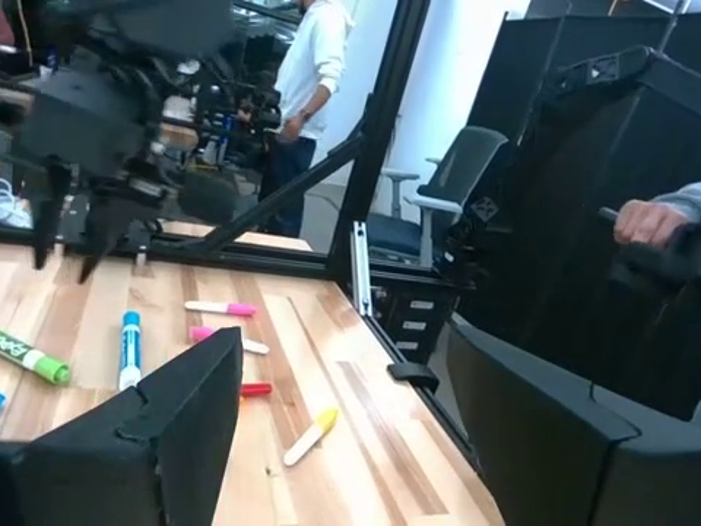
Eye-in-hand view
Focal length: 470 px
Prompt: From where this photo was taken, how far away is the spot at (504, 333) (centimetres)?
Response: 265.2 cm.

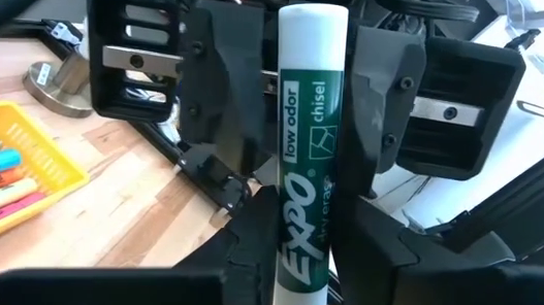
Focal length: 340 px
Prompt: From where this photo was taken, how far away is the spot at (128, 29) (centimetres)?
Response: 15.7 cm.

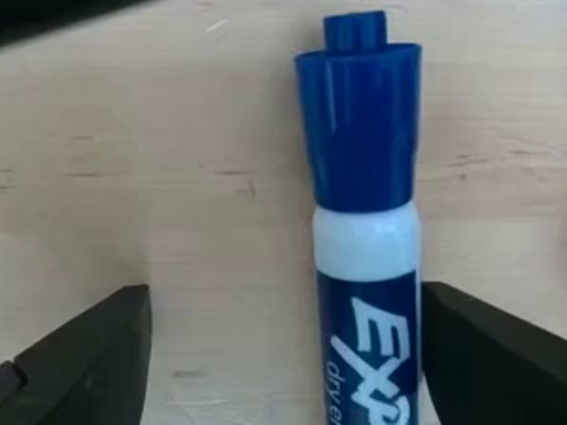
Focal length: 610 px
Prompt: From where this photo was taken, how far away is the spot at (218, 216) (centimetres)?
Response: 9.9 cm.

